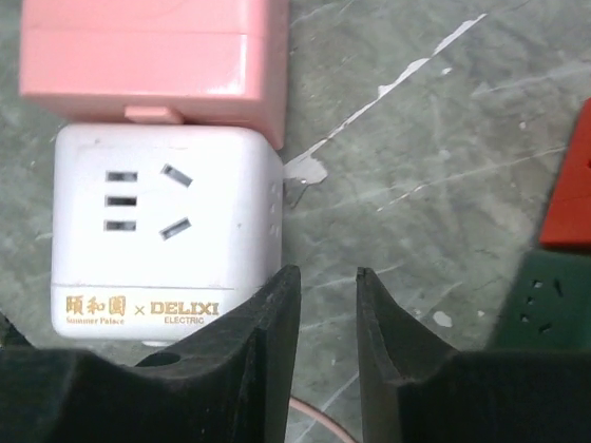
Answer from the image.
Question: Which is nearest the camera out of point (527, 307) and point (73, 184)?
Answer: point (73, 184)

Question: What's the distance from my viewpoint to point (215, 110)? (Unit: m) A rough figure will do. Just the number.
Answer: 0.12

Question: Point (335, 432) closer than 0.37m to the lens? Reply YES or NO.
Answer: YES

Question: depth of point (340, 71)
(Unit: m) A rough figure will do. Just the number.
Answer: 0.17

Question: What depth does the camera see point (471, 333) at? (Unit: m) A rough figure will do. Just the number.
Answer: 0.18

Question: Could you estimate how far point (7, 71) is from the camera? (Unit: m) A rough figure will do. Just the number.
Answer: 0.18

